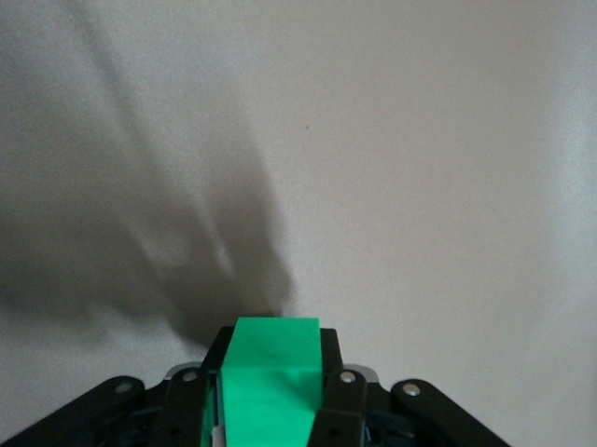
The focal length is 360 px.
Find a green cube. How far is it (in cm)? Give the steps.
Pixel: (272, 372)
Endpoints: (221, 382), (321, 382)
Span in pixels = 321 − 221 = 100 px
Real span ≈ 3.3 cm
Distance = focal length × real span ÷ span in pixels = 360 × 3.3 ÷ 100 = 11.9 cm
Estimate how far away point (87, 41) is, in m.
0.111
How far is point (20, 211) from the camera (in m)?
0.117
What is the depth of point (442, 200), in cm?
19.3
